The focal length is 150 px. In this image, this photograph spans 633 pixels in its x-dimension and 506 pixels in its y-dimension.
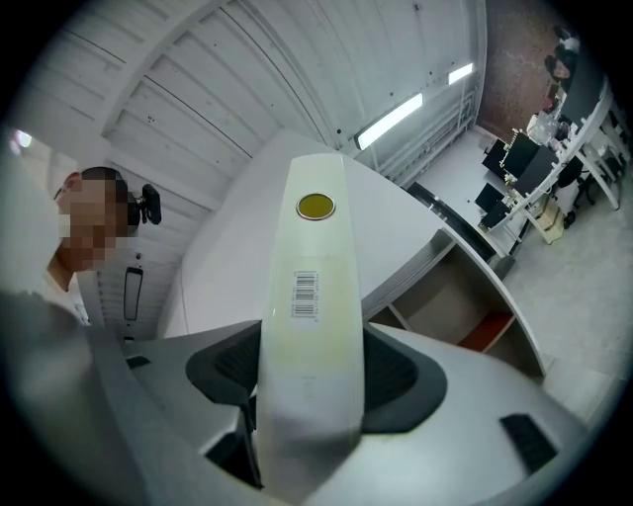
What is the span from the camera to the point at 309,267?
0.10m

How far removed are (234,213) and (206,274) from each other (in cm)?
58.9

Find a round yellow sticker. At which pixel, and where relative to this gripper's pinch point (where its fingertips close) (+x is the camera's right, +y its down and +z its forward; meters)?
(316,206), offset (0.007, -0.086, 0.003)

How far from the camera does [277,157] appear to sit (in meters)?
1.08

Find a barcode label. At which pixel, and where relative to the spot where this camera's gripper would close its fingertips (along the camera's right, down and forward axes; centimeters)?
(306, 294), offset (0.0, -2.6, -1.8)

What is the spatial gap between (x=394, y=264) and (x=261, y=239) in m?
0.72

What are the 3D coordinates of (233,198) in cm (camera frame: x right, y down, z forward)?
(-76.2, -47.8, 123.0)

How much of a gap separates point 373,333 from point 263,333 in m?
0.06

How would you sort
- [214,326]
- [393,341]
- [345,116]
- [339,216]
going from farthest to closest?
1. [345,116]
2. [214,326]
3. [339,216]
4. [393,341]

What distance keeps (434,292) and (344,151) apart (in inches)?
78.01

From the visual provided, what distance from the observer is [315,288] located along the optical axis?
3.53 inches

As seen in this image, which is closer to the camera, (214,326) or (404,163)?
(214,326)

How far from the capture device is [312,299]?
0.283 feet

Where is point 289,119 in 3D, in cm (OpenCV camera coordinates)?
(-28.0, -133.1, 121.5)

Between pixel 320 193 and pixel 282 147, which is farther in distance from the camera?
pixel 282 147

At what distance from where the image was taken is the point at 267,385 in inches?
2.57

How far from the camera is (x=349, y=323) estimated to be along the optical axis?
79 millimetres

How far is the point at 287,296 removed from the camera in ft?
0.29

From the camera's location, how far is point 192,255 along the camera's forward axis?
141.3cm
